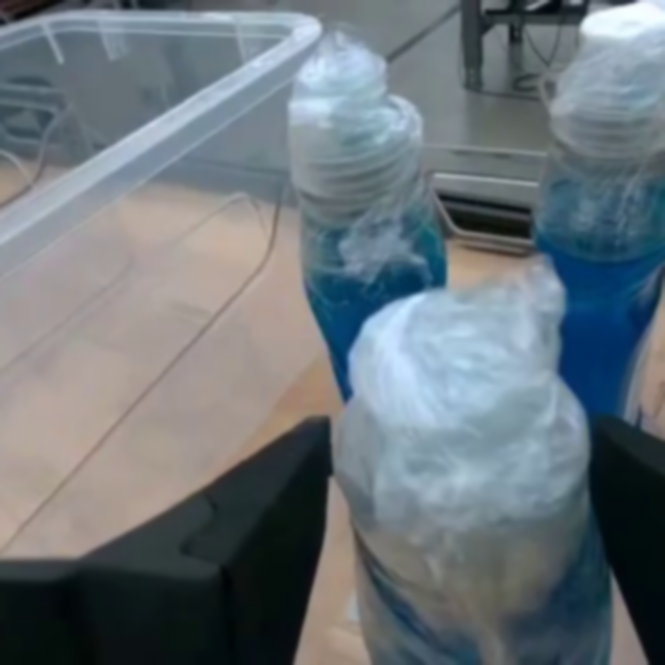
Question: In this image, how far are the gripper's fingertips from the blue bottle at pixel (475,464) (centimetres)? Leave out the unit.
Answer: 2.3

